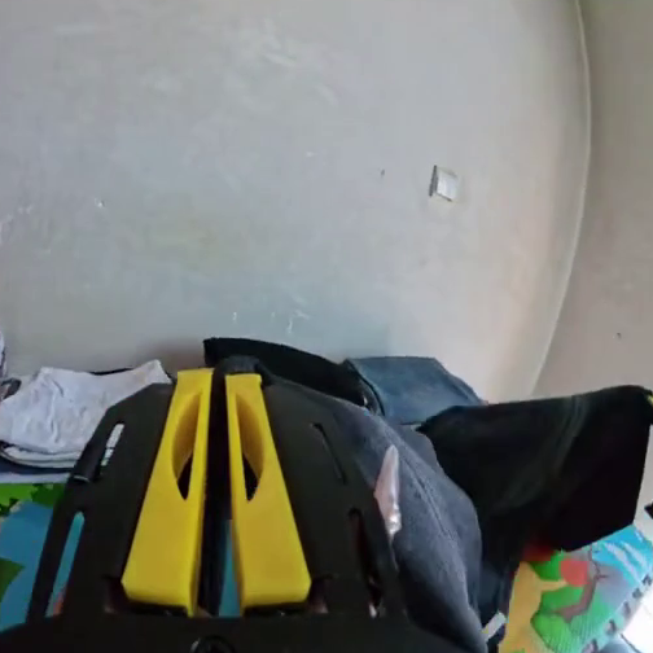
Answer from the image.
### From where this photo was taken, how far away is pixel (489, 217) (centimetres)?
138 cm

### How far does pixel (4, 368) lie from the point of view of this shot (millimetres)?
678 mm

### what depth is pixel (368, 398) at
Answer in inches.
38 in

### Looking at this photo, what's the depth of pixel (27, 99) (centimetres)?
59 cm

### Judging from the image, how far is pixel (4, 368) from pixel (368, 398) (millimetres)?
970 mm

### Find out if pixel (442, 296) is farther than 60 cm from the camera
yes

